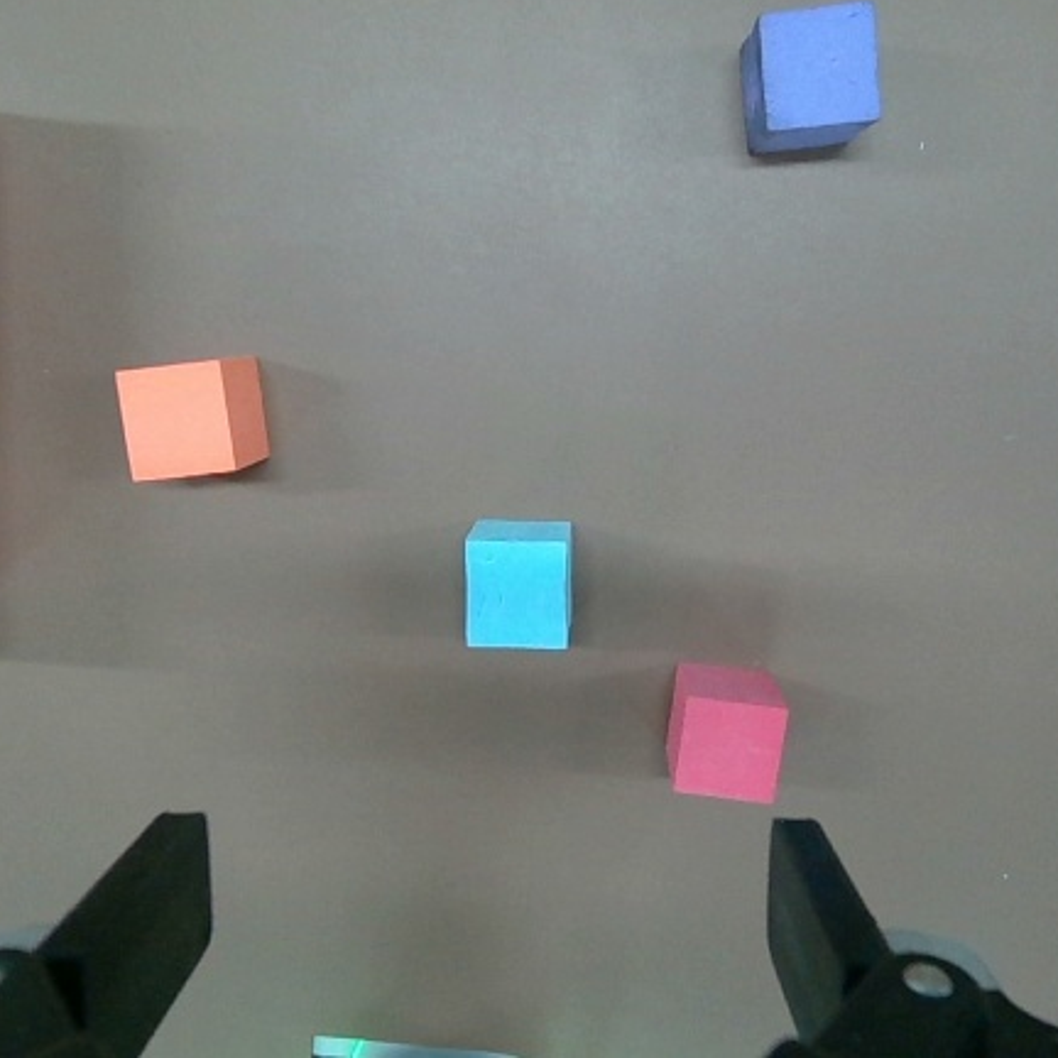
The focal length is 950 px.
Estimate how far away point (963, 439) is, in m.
0.569
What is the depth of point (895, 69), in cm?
53.7
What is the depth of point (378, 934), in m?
0.631
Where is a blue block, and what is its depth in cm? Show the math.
Location: (809, 60)
Edges: (742, 83), (877, 74)
Size in the image = √((877 − 742)² + (83 − 74)²) = 135 px
Real size ≈ 6.9 cm
Distance from the camera = focal length × real size / size in the image = 950 × 6.9 / 135 = 48.6 cm
